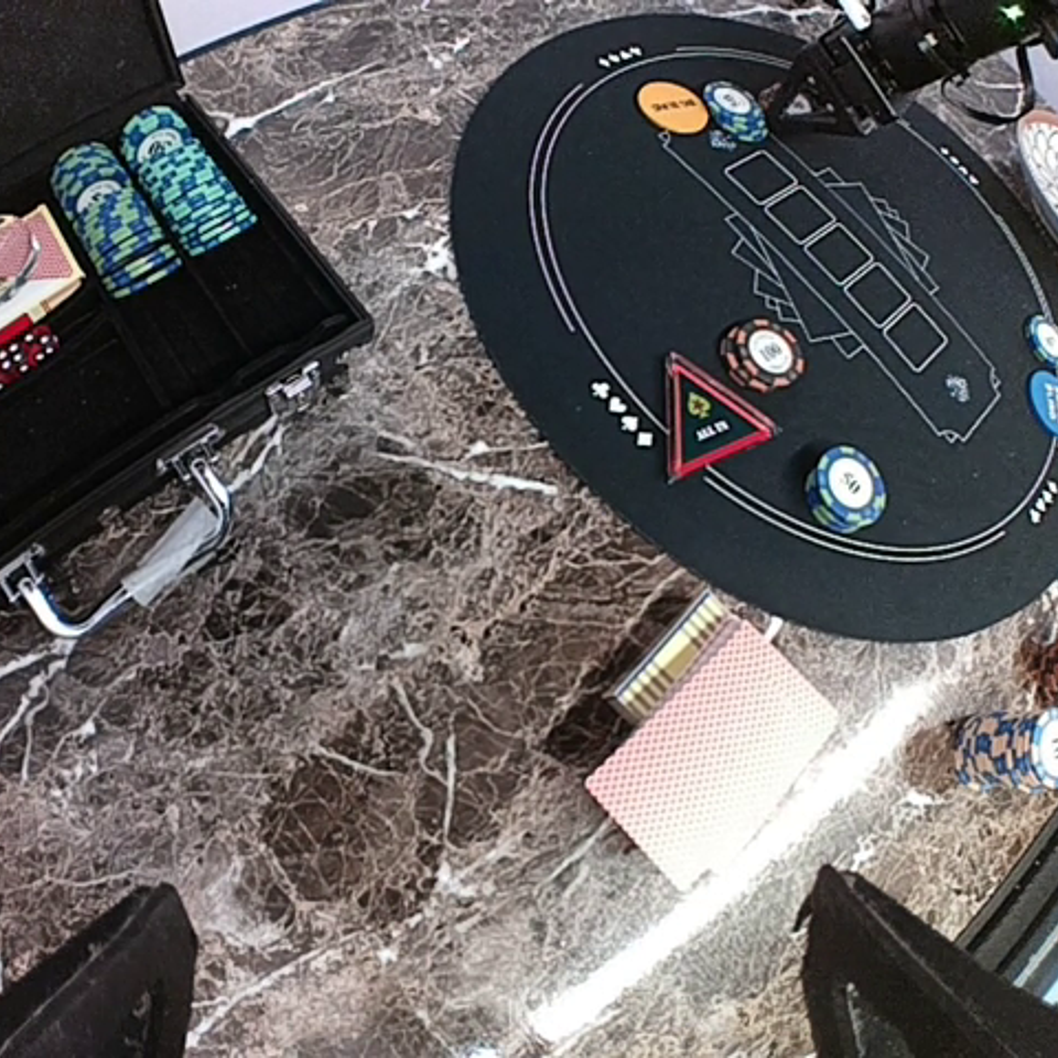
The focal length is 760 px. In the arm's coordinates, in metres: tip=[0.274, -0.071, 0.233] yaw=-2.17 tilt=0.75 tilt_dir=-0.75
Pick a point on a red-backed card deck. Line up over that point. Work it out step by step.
Red-backed card deck: at (708, 770)
Going straight down, the gripper lands at: (424, 827)
Offset right in the picture: about 0.112 m
Offset up in the picture: about 0.020 m
Picture right, in the arm's axes = (cos(yaw), sin(yaw)) = (cos(-2.17), sin(-2.17)) = (-0.564, -0.826)
Picture up, in the arm's axes = (-sin(yaw), cos(yaw)) = (0.826, -0.564)
Move = offset right * picture right + offset up * picture up = 0.112 * (-0.564, -0.826) + 0.020 * (0.826, -0.564) = (-0.047, -0.104) m
Goal = tip + move = (0.274, -0.071) + (-0.047, -0.104) = (0.227, -0.175) m
Length of the move = sqrt((-0.047)^2 + (-0.104)^2) = 0.114 m
Lined up already (within 0.02 m)? 0.114 >= 0.02, so no
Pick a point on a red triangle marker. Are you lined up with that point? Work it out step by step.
Red triangle marker: at (713, 424)
Going straight down, the gripper lands at: (424, 827)
Offset right in the picture: about 0.143 m
Offset up in the picture: about 0.187 m
Picture right, in the arm's axes = (cos(yaw), sin(yaw)) = (cos(-2.17), sin(-2.17)) = (-0.564, -0.826)
Picture up, in the arm's axes = (-sin(yaw), cos(yaw)) = (0.826, -0.564)
Move = offset right * picture right + offset up * picture up = 0.143 * (-0.564, -0.826) + 0.187 * (0.826, -0.564) = (0.074, -0.224) m
Goal = tip + move = (0.274, -0.071) + (0.074, -0.224) = (0.348, -0.295) m
Length of the move = sqrt(0.074^2 + (-0.224)^2) = 0.236 m
Lined up (within 0.02 m)? 0.236 >= 0.02, so no
